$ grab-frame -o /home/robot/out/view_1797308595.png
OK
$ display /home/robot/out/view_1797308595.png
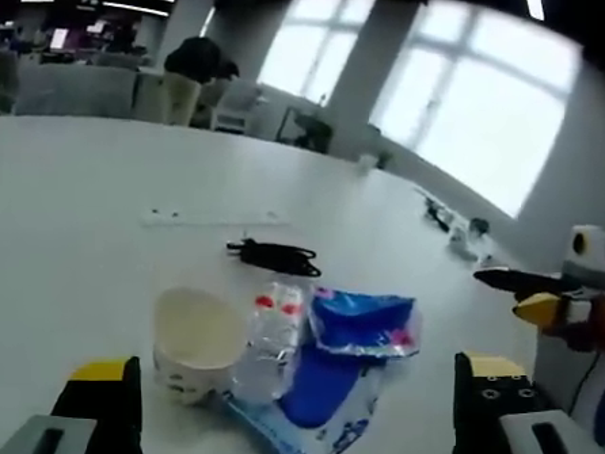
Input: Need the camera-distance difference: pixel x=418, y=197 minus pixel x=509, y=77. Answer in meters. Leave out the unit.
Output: -0.29
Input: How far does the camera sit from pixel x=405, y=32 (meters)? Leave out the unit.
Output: 2.39
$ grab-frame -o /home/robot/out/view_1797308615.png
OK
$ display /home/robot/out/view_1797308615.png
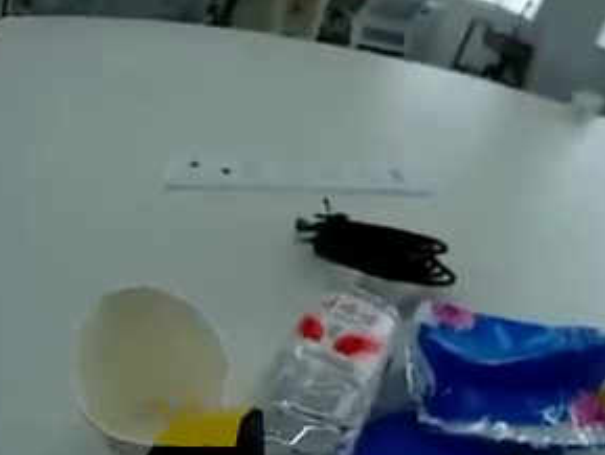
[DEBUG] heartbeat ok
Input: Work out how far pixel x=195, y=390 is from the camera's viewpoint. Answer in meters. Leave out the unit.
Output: 0.16
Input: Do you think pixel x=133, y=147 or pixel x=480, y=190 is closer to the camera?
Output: pixel x=133, y=147
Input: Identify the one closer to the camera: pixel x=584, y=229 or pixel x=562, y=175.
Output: pixel x=584, y=229
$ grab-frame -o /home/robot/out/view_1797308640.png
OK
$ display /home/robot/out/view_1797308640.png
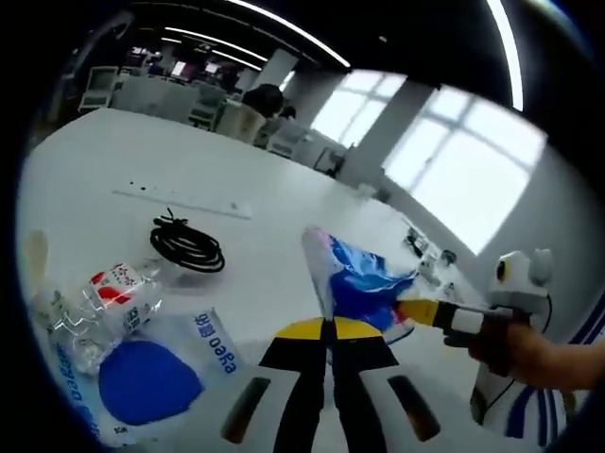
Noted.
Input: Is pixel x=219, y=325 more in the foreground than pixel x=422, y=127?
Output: yes
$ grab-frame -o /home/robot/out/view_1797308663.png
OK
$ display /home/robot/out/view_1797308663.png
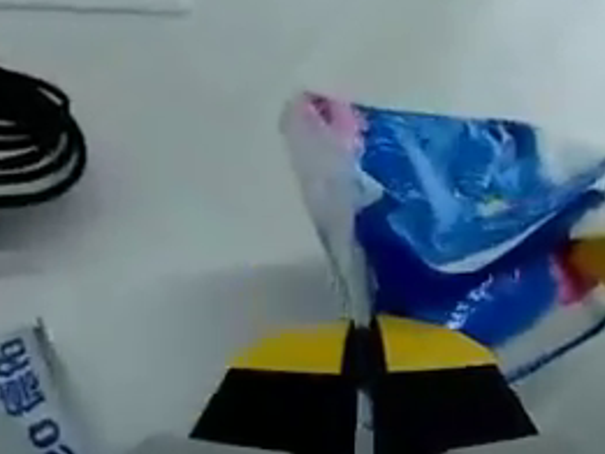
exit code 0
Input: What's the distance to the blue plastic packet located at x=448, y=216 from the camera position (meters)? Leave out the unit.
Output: 0.15
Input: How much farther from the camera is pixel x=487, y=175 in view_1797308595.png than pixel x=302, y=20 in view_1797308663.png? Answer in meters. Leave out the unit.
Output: 1.66
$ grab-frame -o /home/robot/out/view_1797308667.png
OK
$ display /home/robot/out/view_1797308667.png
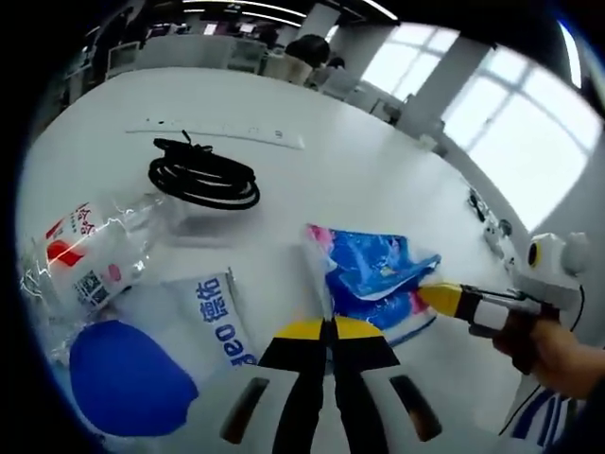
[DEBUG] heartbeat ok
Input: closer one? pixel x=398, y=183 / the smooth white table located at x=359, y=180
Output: smooth white table located at x=359, y=180
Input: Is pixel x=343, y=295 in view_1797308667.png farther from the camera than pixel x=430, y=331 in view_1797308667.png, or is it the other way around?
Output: pixel x=430, y=331 in view_1797308667.png
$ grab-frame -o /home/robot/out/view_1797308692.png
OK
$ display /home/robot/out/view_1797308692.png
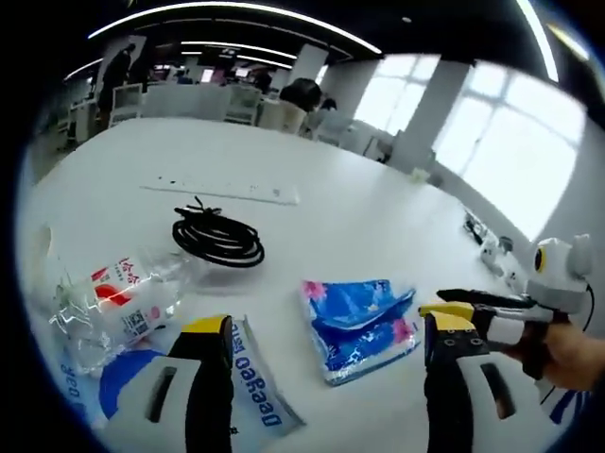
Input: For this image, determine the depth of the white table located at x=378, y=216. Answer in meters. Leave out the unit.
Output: 0.45
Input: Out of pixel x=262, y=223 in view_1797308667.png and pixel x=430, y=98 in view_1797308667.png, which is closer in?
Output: pixel x=262, y=223 in view_1797308667.png
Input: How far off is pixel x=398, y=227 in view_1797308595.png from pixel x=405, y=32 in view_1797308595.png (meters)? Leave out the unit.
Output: 2.68
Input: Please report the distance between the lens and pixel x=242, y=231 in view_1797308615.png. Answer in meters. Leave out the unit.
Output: 0.37
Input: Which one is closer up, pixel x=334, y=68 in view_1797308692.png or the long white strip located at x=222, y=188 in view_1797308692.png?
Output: long white strip located at x=222, y=188 in view_1797308692.png
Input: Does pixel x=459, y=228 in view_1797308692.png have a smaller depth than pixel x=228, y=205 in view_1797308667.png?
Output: no
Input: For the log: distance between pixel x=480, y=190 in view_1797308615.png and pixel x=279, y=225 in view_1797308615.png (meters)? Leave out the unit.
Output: 0.28
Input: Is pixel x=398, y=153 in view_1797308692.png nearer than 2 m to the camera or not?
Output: yes
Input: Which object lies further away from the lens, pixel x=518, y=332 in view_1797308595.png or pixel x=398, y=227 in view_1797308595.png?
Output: pixel x=398, y=227 in view_1797308595.png
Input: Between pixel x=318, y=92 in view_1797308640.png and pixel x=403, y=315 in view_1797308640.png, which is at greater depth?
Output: pixel x=318, y=92 in view_1797308640.png
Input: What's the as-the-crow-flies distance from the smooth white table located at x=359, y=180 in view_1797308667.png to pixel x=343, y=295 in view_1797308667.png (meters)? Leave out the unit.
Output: 0.23
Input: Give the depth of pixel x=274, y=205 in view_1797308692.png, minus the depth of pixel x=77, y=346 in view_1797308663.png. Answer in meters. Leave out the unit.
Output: 0.16
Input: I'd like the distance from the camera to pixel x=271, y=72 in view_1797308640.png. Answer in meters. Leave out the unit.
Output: 3.93
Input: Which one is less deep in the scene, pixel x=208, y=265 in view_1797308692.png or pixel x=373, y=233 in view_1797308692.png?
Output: pixel x=208, y=265 in view_1797308692.png
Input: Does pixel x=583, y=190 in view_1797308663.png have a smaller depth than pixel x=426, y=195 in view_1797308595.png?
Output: yes
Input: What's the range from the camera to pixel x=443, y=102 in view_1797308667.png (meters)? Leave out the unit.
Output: 1.85
